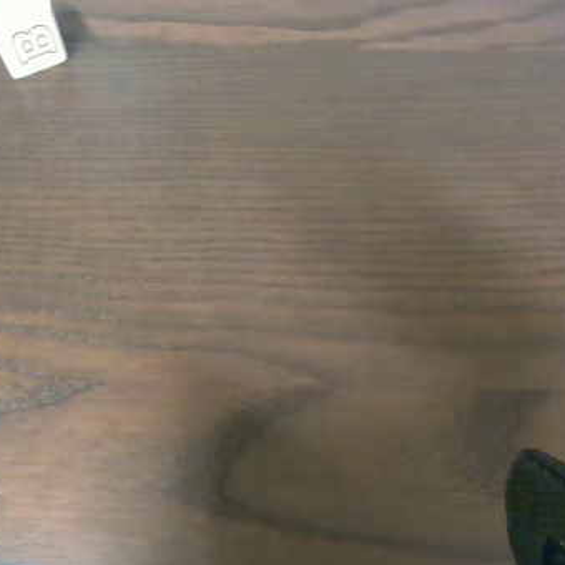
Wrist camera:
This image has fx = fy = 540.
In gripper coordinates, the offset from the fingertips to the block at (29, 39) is 4 in left, 3 in up and 8 in forward.
